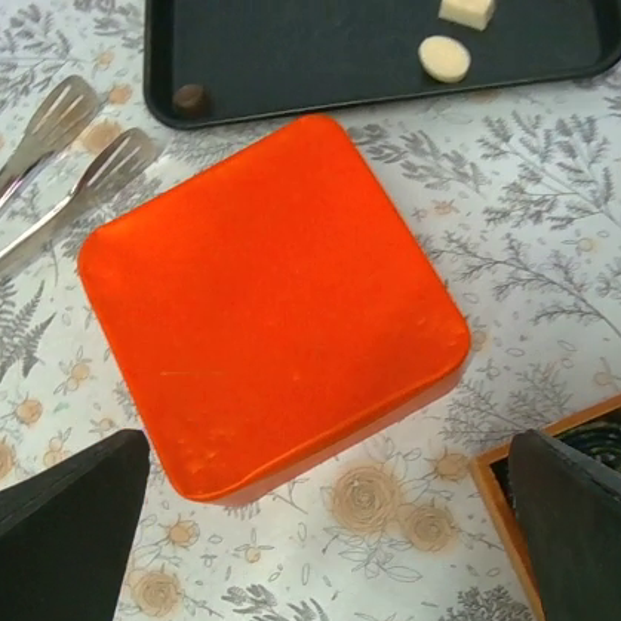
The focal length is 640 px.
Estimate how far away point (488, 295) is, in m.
0.42
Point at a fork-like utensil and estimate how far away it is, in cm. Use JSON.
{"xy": [65, 111], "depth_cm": 48.9}
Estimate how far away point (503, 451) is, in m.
0.35
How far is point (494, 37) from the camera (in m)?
0.46
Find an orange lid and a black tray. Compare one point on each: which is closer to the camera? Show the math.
Orange lid: at (285, 325), depth ≈ 36.3 cm
Black tray: at (280, 55), depth ≈ 48.4 cm
Depths: 36.3 < 48.4
Closer: orange lid
